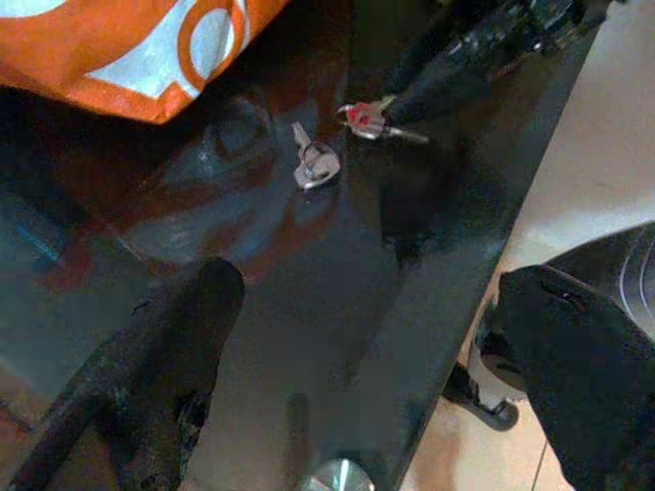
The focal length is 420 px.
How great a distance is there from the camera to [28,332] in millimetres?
229

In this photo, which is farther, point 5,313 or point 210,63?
point 210,63

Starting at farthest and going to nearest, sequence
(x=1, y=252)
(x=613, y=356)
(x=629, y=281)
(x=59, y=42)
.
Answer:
(x=629, y=281), (x=1, y=252), (x=59, y=42), (x=613, y=356)

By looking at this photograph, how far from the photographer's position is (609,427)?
0.06 meters

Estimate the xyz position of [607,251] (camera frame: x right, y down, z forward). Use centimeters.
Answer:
(21.2, 0.3, 31.8)

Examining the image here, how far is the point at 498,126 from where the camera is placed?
26.9 cm

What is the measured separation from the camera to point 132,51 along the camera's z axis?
24.0 centimetres

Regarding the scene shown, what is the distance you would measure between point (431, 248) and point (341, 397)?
0.10 meters

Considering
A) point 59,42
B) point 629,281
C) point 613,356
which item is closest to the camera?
point 613,356

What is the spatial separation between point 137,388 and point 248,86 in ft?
0.90

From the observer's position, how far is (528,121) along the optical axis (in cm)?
26.9

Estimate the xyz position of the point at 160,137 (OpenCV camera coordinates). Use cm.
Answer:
(-11.5, -7.4, 28.0)

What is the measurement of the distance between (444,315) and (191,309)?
0.554 ft

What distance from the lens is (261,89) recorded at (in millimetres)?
294

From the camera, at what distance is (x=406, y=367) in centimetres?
21.0

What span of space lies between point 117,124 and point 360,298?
0.21 metres

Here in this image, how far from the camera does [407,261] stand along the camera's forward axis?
234 millimetres

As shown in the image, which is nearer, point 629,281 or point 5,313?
point 5,313

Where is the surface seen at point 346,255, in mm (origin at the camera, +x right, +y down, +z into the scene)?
(9, 5, 238)

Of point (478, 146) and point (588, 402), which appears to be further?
point (478, 146)

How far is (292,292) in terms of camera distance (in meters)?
0.23

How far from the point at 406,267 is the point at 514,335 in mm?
140

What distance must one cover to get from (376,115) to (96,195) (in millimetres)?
186
